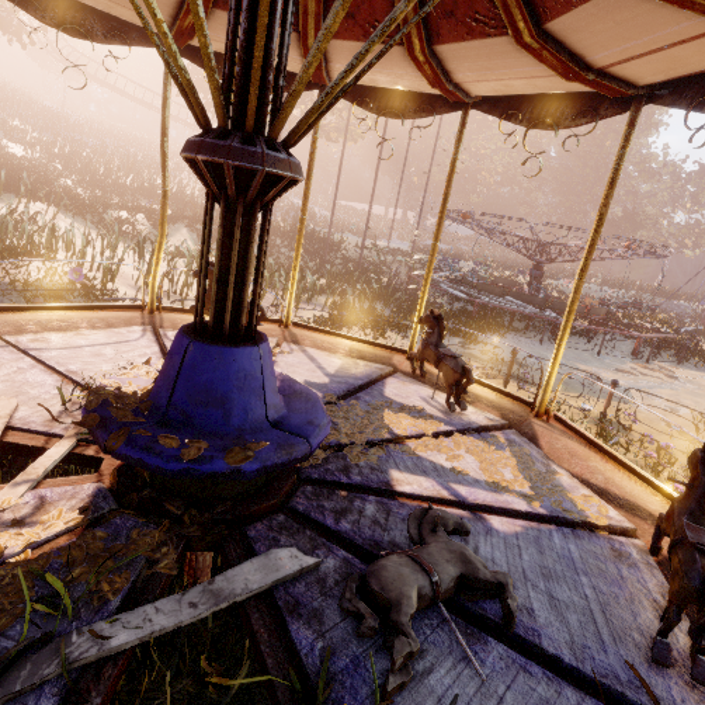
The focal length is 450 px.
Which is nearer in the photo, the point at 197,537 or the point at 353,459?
the point at 197,537

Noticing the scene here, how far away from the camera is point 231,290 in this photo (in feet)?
9.03

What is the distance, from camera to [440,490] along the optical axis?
3571mm

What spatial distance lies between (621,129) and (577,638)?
78452 mm

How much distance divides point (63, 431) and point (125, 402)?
2.99ft

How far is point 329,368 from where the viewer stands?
575 cm

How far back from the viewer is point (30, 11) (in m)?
4.47

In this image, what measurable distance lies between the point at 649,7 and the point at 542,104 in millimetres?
2432

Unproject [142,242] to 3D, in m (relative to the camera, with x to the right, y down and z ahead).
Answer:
(-6.29, -3.32, 13.24)

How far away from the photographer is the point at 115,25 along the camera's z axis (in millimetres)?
5001

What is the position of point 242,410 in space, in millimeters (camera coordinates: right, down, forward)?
(-698, 364, 2849)

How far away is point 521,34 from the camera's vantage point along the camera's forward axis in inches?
134

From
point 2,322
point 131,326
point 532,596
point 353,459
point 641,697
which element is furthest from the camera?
point 131,326

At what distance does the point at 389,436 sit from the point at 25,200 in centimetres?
2034

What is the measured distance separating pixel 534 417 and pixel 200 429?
3.90 meters

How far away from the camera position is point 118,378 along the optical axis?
3.18 m

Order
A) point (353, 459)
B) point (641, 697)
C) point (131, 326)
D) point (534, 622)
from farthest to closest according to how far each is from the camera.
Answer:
point (131, 326), point (353, 459), point (534, 622), point (641, 697)

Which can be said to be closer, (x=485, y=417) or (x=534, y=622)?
(x=534, y=622)

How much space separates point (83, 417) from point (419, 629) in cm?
222

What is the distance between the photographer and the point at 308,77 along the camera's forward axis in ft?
7.43

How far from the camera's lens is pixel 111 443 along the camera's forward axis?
2.49 m

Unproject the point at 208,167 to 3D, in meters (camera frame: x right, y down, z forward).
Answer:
(-0.81, -1.04, 2.48)

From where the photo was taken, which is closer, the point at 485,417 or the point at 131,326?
the point at 485,417
